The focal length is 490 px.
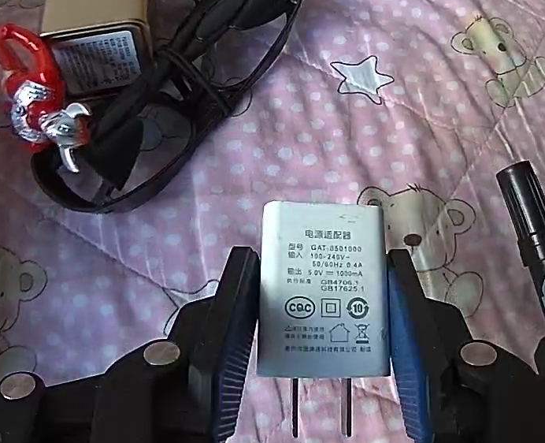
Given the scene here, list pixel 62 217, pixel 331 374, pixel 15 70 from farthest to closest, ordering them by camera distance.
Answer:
pixel 62 217 → pixel 15 70 → pixel 331 374

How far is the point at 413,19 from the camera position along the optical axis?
238 millimetres

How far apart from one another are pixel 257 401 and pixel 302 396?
1.6 cm

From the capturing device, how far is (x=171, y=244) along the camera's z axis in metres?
0.184

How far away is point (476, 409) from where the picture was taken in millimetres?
75

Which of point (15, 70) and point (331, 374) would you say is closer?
point (331, 374)

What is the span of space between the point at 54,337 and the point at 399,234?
0.142m

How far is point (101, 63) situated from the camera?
18.2 centimetres

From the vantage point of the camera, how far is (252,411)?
0.542 ft

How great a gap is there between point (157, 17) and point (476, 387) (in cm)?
21.7

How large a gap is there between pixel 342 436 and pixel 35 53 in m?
0.179

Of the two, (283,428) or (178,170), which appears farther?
(178,170)

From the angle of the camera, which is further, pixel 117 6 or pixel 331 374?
pixel 117 6

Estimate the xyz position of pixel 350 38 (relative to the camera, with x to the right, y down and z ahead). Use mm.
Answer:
(38, -90, 226)

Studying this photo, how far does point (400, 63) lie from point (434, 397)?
0.186m

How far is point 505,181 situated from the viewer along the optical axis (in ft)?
0.483

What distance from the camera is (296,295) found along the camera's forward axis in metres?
0.110

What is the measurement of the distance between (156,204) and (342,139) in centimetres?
8.4

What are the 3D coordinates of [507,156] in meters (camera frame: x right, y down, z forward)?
(0.112, -0.028, 0.211)

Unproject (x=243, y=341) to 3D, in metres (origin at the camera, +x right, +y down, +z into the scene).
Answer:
(-0.006, 0.026, 0.103)

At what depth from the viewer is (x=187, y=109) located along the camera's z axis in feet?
0.666

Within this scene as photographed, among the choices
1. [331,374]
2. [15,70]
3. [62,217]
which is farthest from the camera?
[62,217]

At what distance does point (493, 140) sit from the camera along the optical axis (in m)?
0.213
